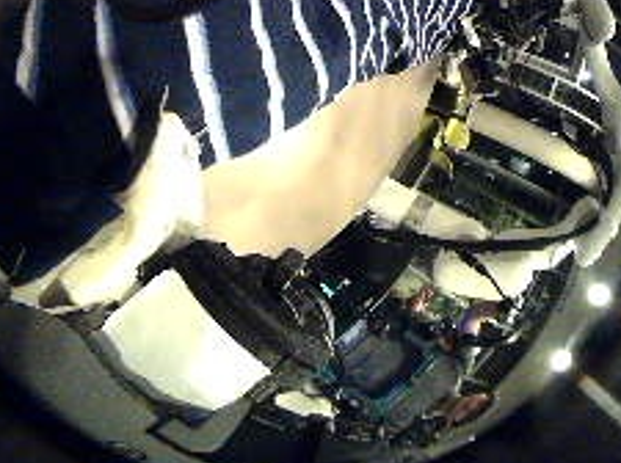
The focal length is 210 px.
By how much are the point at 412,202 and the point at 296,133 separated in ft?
1.299

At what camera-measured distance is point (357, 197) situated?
34.2 centimetres

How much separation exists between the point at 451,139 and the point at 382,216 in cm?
337.6

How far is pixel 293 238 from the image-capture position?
0.913ft

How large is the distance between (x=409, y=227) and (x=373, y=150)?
25.7 centimetres

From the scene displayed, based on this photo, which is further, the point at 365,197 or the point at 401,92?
the point at 365,197

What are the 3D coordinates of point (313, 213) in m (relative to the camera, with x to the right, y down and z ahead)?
(0.003, -0.022, 0.269)

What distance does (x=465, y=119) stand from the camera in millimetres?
1924

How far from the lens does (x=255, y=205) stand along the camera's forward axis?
0.596 ft

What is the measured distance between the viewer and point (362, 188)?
1.105 ft

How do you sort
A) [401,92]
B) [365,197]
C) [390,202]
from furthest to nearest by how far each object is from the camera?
[390,202]
[365,197]
[401,92]

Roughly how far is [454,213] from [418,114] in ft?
0.790

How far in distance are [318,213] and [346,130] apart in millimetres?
114

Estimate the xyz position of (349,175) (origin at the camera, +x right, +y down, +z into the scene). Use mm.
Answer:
(51, -70, 270)

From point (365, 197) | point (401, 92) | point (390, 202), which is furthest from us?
point (390, 202)

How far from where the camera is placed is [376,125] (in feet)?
0.792

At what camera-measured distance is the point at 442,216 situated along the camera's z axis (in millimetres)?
443

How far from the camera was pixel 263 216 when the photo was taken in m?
0.201

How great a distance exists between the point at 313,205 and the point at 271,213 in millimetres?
64

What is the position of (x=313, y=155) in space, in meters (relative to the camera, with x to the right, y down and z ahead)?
(0.003, -0.068, 0.189)

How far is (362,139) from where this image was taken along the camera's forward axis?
0.236 m
